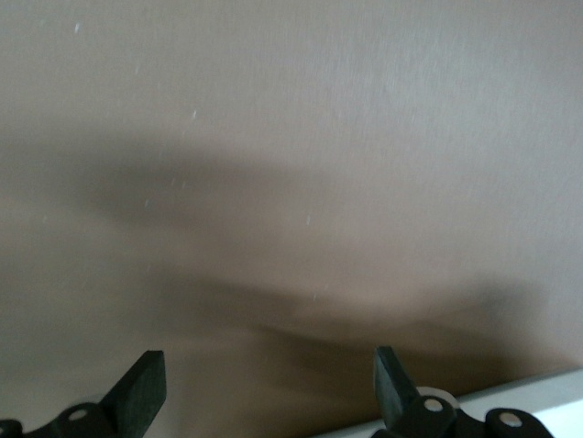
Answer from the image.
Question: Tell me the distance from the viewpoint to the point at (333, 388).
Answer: 21.6 cm

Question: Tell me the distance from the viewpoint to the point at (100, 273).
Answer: 19.6 cm

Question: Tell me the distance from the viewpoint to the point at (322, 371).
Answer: 21.3 cm

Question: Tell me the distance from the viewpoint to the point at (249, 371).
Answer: 21.2 cm

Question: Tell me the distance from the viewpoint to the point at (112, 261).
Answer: 19.4 cm

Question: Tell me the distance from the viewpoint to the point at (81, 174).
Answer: 18.1 cm

